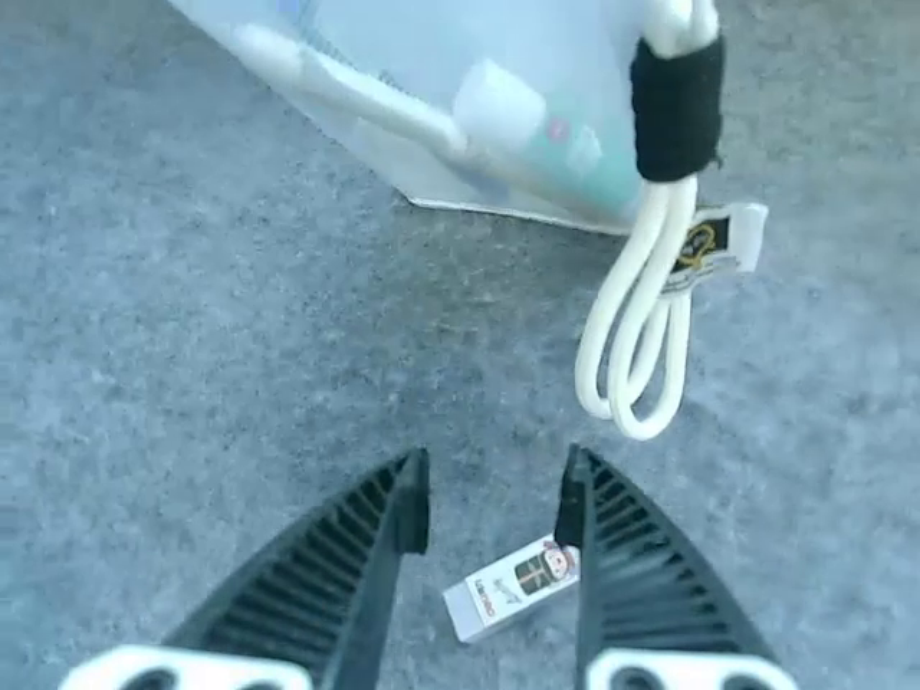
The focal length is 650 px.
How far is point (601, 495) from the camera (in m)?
0.114
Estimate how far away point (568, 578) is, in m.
0.200
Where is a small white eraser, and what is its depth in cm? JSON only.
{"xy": [499, 592], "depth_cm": 20.2}
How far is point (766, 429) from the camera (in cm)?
22.0
